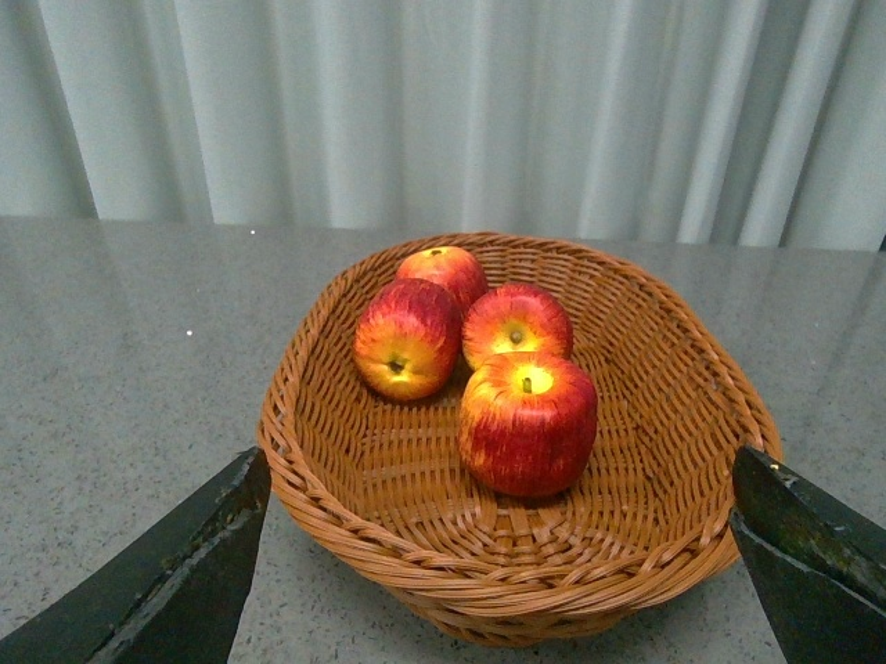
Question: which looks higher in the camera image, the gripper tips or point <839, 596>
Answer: the gripper tips

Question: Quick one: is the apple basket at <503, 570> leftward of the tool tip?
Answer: no

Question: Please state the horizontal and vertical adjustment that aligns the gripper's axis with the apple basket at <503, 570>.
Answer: right by 1.1 cm and down by 8.6 cm

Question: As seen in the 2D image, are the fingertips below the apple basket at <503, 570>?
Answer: no

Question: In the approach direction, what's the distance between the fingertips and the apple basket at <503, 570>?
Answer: 4.1 cm

